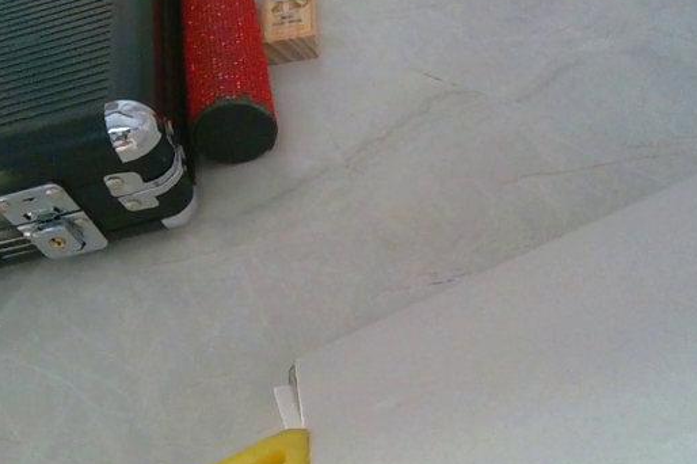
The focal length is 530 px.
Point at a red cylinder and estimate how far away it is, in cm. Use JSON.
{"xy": [231, 103], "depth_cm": 22.0}
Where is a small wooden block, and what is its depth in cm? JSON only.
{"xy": [290, 4], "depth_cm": 28.7}
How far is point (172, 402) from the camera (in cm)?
19.5
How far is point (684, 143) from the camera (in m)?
0.219
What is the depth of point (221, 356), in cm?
20.2
